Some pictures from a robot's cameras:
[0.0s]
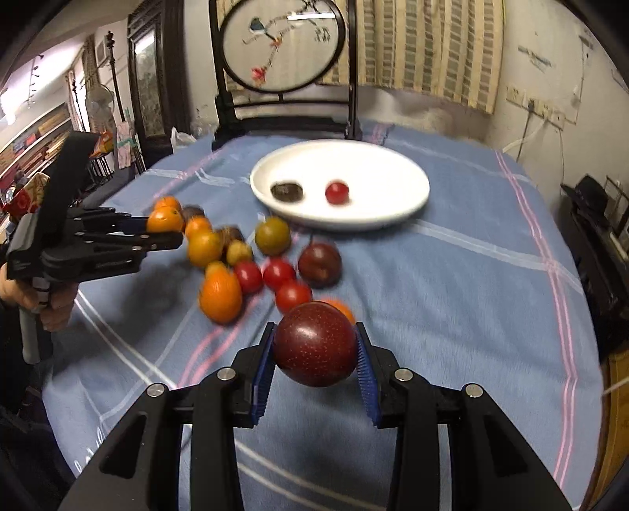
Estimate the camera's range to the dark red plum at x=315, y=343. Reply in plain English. Roughly 9.2 cm from the viewpoint.
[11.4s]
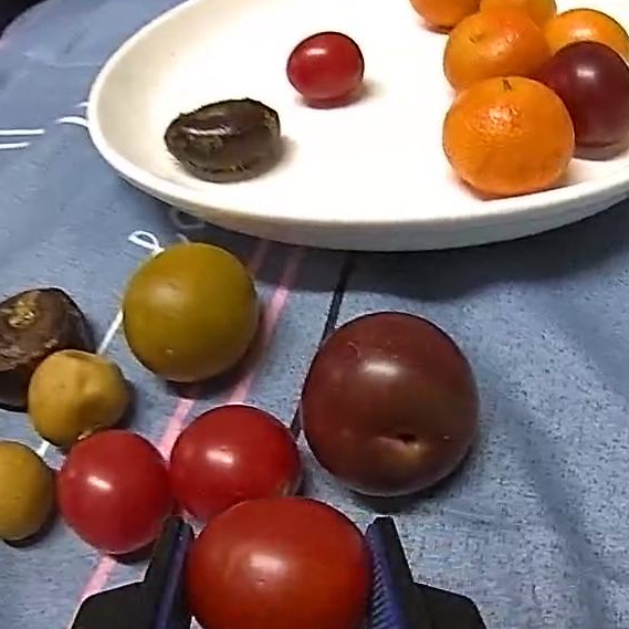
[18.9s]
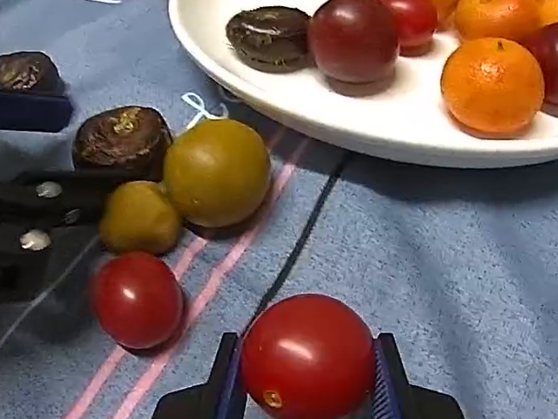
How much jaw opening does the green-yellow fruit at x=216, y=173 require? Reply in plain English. Roughly 3.8 cm.
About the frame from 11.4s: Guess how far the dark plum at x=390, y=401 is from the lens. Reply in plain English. It's 14.0 cm away.
